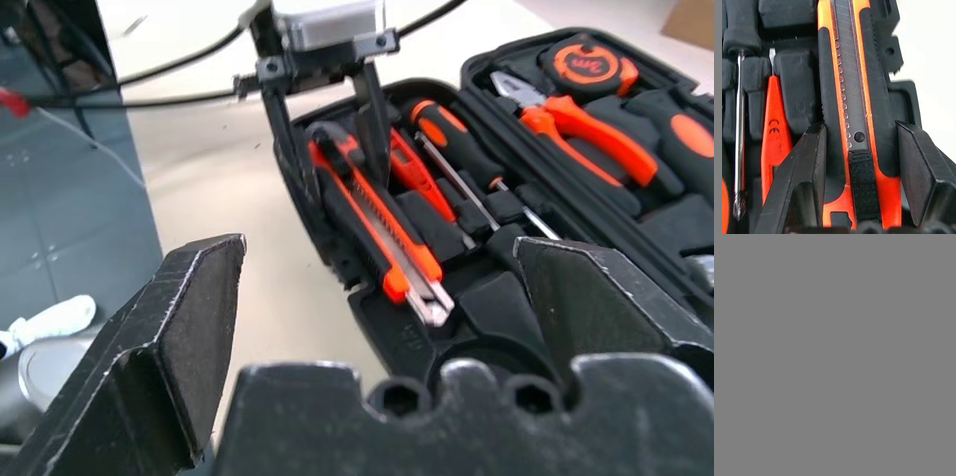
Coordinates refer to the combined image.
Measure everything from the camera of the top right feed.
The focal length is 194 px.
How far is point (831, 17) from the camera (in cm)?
10.6
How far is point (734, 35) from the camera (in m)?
0.113
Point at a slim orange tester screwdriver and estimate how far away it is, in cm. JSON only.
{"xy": [776, 141], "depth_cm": 10.0}
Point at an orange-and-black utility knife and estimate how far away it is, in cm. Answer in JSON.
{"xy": [857, 97], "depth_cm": 10.1}
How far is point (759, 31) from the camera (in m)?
0.122
